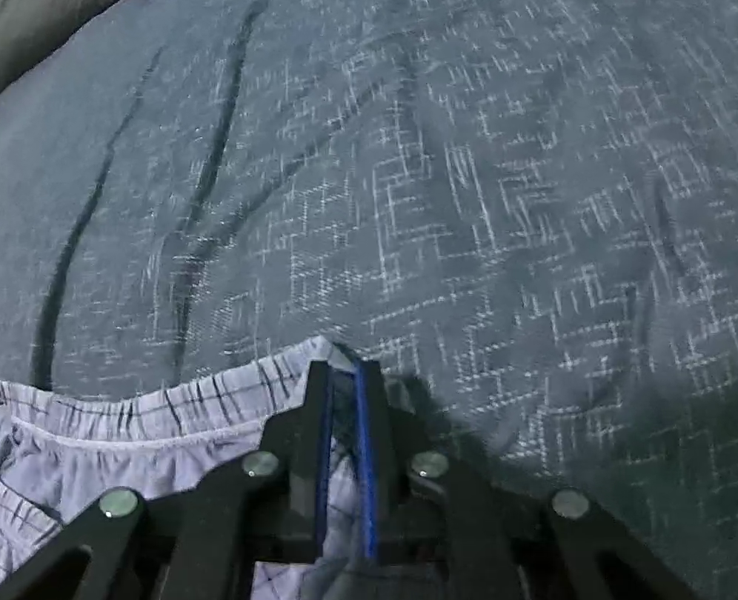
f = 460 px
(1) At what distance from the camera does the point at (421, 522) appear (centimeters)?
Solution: 7
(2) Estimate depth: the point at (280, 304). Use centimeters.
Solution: 16
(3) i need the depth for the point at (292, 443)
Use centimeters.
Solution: 9
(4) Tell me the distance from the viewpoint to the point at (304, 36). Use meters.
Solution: 0.25
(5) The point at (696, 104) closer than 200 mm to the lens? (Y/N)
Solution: Y
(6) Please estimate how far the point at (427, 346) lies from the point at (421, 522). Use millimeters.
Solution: 67
